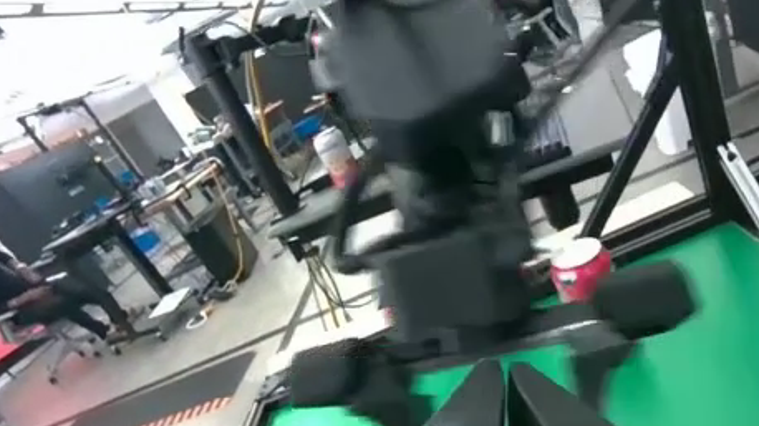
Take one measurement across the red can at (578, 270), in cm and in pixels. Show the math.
True span ≈ 6.3 cm
Edges: (559, 290), (602, 247)
Span in the image = √((602 − 559)² + (290 − 247)²) = 61 px
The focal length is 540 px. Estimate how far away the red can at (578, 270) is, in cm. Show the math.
Depth = focal length × true span / span in the image = 540 × 6.3 / 61 = 55.8 cm
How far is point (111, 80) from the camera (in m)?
4.556
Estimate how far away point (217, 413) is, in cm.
269.2
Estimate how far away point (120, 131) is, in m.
4.675
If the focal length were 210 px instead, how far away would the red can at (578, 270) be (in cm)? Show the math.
Depth = focal length × true span / span in the image = 210 × 6.3 / 61 = 21.7 cm
